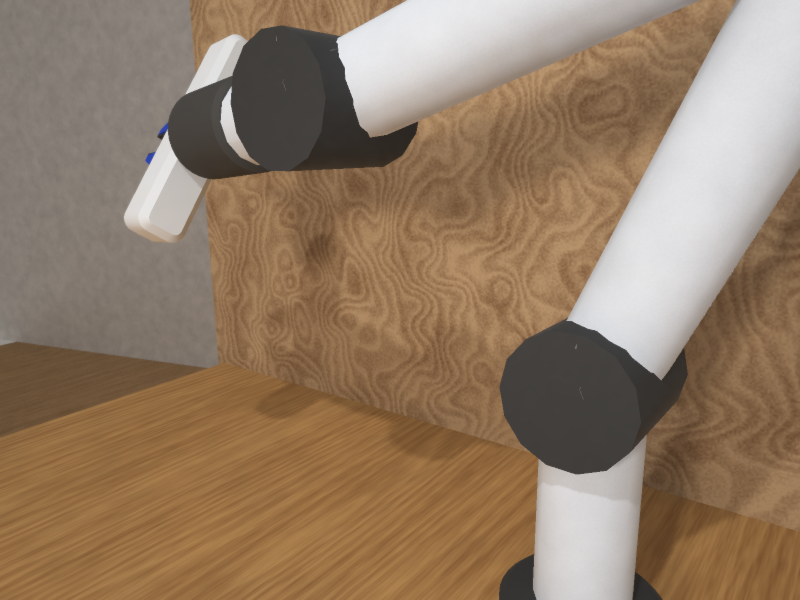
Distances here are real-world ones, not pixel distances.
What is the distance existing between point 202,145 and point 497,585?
0.32m

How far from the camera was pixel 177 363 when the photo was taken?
3.64 m

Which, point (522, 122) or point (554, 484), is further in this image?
point (522, 122)

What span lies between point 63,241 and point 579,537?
13.278 feet

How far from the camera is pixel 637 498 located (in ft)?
1.00

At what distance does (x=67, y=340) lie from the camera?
3926mm

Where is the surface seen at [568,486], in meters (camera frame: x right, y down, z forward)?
(0.080, 0.088, 0.302)

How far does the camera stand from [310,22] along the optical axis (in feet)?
2.05

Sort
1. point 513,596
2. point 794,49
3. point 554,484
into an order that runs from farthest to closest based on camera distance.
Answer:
point 513,596
point 554,484
point 794,49

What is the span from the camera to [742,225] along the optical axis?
0.801 feet

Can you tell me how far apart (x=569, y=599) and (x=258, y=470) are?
30.6cm

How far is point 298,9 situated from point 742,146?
1.680 ft

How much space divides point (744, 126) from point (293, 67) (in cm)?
18.7

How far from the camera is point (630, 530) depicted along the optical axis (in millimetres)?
307

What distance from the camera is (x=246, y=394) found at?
71.0 centimetres

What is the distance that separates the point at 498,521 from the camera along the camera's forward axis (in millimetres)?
465

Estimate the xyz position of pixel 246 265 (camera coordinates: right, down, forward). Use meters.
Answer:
(-0.181, -0.041, 0.752)

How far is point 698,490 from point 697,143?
0.34 meters

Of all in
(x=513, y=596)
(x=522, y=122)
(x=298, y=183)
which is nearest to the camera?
(x=513, y=596)

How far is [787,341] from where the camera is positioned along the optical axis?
431 mm

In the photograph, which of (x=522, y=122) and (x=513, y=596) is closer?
(x=513, y=596)

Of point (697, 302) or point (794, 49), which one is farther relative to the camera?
point (697, 302)

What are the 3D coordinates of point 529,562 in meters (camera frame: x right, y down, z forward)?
(0.074, 0.150, 0.364)
